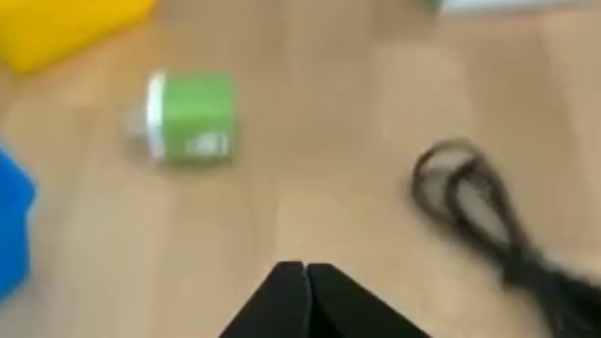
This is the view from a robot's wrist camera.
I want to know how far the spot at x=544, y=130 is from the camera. 347 mm.
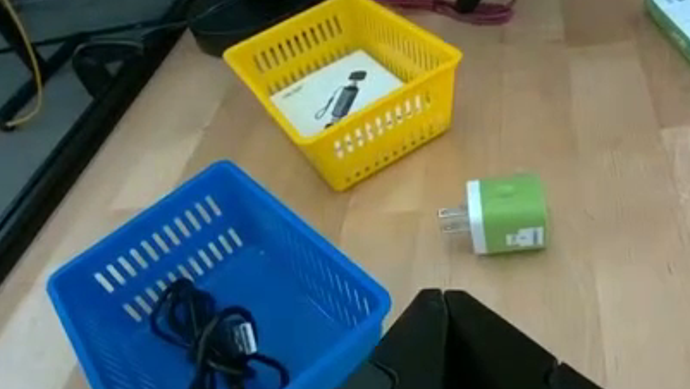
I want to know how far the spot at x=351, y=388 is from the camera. 66 mm.
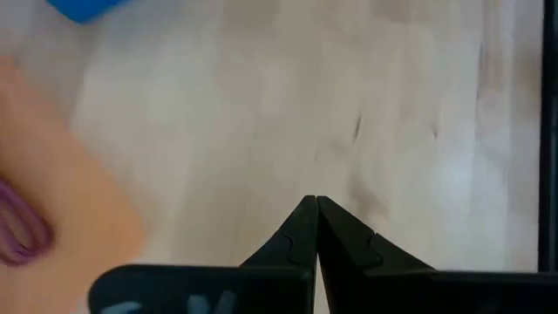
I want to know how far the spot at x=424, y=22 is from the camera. 313 mm.
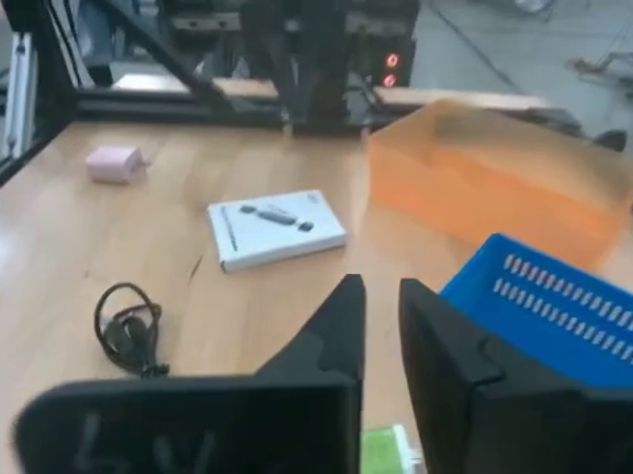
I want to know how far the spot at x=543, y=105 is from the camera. 692 mm.
